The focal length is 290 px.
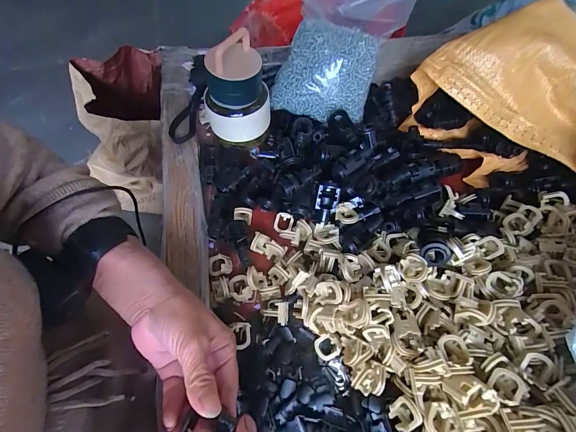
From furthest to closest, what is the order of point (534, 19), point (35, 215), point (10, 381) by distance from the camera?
point (534, 19) > point (35, 215) > point (10, 381)

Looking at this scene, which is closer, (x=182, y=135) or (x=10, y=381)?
(x=10, y=381)

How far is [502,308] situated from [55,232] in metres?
0.405

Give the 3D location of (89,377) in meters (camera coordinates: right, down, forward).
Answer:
(-0.171, 0.138, 0.248)

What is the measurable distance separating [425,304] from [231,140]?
0.281m

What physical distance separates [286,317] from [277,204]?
0.123 metres

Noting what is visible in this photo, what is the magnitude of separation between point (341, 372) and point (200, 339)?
14.5 cm

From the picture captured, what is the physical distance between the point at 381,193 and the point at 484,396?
7.86 inches

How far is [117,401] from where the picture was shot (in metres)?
0.272

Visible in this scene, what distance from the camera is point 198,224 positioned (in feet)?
1.086

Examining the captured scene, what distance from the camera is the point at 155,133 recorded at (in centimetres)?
63.8

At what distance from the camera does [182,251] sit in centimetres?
31.4

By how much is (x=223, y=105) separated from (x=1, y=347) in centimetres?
27.1

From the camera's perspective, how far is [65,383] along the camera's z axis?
0.230 meters

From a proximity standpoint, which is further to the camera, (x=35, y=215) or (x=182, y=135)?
(x=182, y=135)

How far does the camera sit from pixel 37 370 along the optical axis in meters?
0.188

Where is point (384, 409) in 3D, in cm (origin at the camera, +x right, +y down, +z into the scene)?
(8.3, 16.7, 25.7)

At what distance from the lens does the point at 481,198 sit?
36.2 centimetres

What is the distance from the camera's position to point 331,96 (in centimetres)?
36.5

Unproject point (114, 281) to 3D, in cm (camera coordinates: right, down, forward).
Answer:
(-14.9, 5.5, 24.5)

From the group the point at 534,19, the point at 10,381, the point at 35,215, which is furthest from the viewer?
the point at 534,19

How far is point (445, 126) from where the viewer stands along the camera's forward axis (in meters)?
0.418

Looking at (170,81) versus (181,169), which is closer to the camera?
(181,169)
